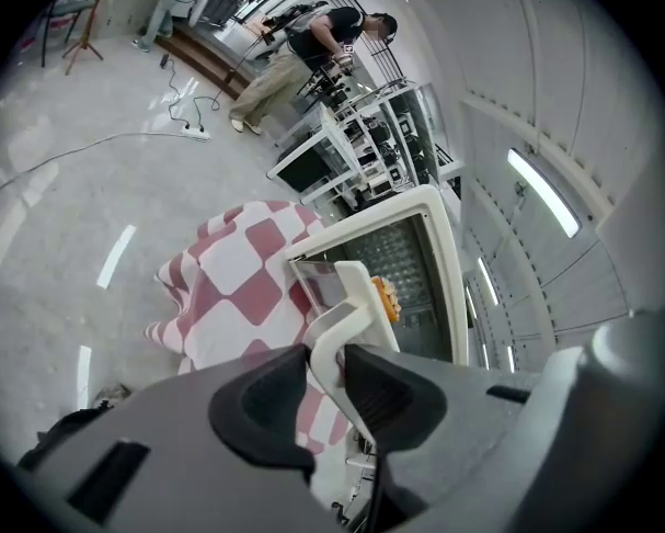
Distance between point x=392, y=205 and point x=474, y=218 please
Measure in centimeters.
528.3
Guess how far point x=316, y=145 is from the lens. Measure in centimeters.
148.1
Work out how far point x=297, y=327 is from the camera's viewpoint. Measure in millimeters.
290
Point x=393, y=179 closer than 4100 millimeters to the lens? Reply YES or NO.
YES
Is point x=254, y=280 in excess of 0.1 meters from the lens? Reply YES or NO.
YES
